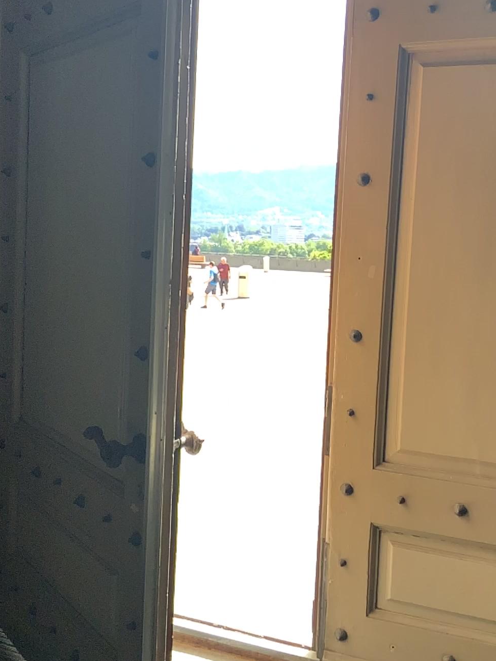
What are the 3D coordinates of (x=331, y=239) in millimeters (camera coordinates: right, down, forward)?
(276, -305, 2716)

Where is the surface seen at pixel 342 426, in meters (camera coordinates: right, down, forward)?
(0.32, 0.32, 2.76)

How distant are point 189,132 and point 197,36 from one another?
0.24 m

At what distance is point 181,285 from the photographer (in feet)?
7.19

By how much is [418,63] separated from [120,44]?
3.11 ft

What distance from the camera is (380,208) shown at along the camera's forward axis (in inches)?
105

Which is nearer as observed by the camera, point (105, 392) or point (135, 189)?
point (135, 189)

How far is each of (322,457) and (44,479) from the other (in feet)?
3.20

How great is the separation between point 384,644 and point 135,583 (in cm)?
96

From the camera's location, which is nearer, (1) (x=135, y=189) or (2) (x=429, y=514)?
(1) (x=135, y=189)

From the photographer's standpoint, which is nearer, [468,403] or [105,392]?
[105,392]

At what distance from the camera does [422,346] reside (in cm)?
266

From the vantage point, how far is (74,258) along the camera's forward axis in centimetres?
262

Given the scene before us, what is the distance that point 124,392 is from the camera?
2332mm

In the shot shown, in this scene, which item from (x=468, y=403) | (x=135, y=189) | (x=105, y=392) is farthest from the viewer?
(x=468, y=403)

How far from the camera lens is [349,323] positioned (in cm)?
272

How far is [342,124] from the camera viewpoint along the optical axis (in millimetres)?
2666

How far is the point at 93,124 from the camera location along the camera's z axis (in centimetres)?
245

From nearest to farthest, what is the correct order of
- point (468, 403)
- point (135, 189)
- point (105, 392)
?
point (135, 189) < point (105, 392) < point (468, 403)

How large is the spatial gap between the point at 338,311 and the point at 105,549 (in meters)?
1.05

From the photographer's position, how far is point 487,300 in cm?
256

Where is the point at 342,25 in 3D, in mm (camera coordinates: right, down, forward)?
(309, -998, 2629)

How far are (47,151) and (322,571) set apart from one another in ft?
5.65
